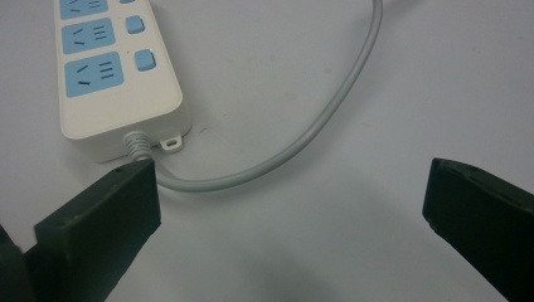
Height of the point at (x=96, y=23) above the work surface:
1 inch.
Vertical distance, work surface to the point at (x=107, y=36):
1 inch.
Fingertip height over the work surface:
2 inches.
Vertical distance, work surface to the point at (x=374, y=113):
0 inches.
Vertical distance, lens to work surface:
6 inches.
